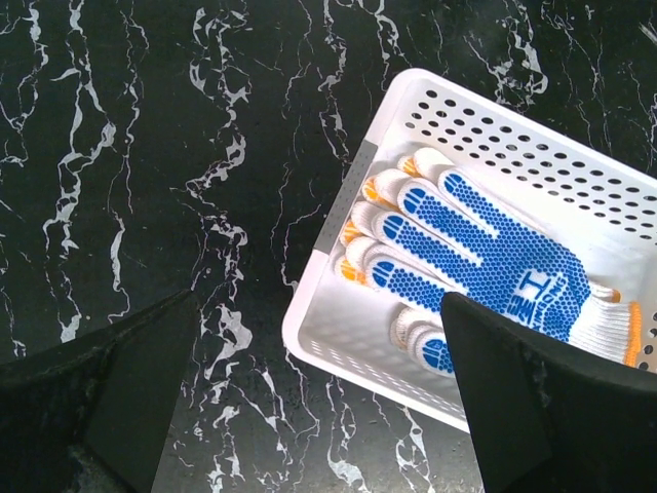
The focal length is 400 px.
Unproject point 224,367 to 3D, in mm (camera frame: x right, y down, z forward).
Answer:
(-76, 92, 317)

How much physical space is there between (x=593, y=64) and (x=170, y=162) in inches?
16.00

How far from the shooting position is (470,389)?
0.398 ft

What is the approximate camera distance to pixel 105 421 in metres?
0.09

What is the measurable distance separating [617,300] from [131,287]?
394 mm

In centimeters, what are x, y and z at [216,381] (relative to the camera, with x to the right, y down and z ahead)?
(-8.2, 10.3, 31.5)

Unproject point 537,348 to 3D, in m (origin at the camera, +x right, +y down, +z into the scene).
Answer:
(0.049, 0.022, 0.090)

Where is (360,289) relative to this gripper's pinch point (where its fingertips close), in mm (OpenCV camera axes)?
(34, 13, 182)

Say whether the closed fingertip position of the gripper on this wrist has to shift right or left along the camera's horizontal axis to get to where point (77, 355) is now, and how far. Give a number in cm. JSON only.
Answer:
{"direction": "left", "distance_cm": 5.1}

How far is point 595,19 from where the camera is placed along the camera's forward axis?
1.285 ft

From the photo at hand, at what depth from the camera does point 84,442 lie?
81 mm

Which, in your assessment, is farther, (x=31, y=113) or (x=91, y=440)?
(x=31, y=113)

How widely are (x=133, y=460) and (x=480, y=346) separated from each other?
0.320 feet

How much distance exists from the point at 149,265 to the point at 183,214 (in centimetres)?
4.9

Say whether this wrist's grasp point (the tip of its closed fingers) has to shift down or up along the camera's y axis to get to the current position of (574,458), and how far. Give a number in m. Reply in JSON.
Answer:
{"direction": "down", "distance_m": 0.019}

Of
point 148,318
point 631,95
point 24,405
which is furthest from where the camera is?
point 631,95

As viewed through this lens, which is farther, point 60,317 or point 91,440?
point 60,317

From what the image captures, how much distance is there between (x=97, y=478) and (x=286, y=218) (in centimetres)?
26.4

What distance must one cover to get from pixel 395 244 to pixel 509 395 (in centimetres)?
21.5

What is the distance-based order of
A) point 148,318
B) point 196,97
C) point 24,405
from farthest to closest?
1. point 196,97
2. point 148,318
3. point 24,405

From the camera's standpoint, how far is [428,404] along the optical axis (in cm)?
24.9

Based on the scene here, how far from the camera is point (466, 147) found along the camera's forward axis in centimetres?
32.7

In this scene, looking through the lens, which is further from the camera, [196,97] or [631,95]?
[631,95]

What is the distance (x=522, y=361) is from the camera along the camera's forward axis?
9.0 cm

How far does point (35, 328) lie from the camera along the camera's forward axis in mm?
308

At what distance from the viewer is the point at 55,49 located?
340mm

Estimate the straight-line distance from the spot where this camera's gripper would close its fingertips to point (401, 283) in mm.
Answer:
170
